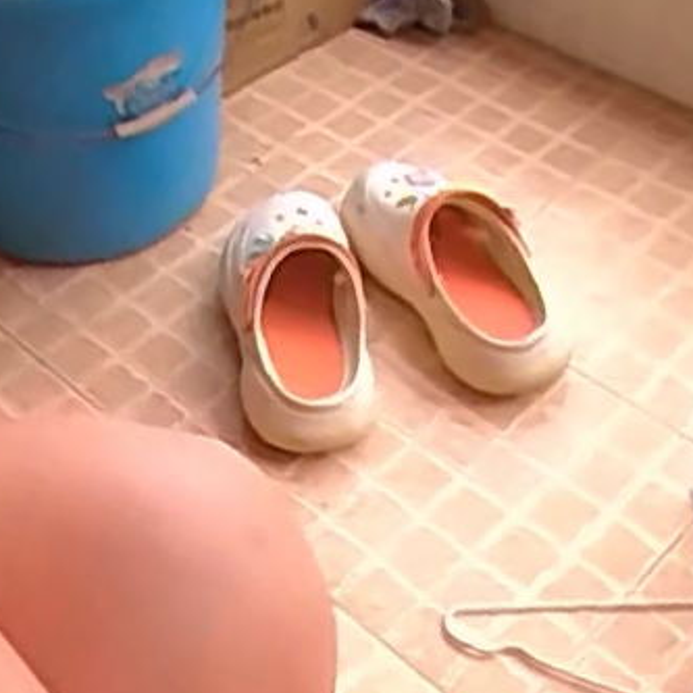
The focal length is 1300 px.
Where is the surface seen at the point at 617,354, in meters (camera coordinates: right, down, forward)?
(0.226, 0.006, 1.108)

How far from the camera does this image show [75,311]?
116.2 cm

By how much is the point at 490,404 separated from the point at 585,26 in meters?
0.496

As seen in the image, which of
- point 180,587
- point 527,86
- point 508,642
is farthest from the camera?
point 527,86

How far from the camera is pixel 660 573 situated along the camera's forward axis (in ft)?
3.194

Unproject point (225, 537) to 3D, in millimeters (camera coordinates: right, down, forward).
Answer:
(-34, 53, 367)

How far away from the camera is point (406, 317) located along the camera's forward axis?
3.701 ft

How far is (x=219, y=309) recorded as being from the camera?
1.133 meters

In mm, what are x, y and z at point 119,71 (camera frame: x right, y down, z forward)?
(-182, -220, 1017)

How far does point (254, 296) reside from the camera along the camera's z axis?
1.090m

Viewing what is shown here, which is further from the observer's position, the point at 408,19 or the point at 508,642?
the point at 408,19

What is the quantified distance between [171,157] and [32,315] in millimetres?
190

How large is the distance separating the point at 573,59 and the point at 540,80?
0.047m

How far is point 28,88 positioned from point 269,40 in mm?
452

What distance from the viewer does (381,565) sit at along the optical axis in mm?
993

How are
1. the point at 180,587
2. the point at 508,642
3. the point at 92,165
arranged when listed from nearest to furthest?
the point at 180,587 < the point at 508,642 < the point at 92,165

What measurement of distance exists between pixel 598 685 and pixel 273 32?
0.771 meters

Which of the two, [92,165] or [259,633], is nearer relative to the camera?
[259,633]

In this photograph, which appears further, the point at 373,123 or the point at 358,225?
the point at 373,123

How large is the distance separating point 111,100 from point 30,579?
2.435ft

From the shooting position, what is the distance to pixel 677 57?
51.29 inches

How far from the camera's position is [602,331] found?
1122 mm

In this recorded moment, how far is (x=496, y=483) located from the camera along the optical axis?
1.040 meters
